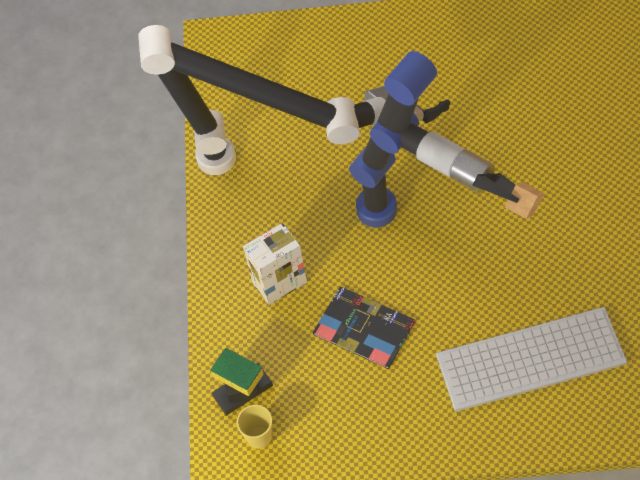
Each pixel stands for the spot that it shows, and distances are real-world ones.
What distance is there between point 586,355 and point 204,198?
35.19 inches

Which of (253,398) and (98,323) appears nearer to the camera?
(253,398)

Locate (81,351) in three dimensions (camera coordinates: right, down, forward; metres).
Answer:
(-0.621, 0.290, 3.835)

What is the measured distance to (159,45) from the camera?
2876 mm

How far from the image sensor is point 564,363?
2941 mm

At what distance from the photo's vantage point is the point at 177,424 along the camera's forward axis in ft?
12.174

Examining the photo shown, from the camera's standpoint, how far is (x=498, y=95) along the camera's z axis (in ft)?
10.807

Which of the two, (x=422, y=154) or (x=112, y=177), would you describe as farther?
(x=112, y=177)

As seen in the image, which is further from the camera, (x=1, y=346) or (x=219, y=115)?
(x=1, y=346)

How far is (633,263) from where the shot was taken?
3058mm

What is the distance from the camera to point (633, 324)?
2.989 meters

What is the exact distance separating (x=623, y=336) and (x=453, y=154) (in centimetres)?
55.7

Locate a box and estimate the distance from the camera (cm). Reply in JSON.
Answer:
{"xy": [275, 263], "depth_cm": 295.9}

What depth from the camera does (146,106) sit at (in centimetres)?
420.6

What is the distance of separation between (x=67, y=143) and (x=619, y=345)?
185.2cm

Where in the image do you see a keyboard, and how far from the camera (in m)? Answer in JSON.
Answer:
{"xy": [530, 359], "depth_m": 2.951}

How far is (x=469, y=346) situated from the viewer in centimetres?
298.0

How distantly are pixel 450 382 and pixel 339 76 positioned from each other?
31.71 inches

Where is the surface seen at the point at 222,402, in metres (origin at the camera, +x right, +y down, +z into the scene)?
(-0.196, 0.326, 2.955)
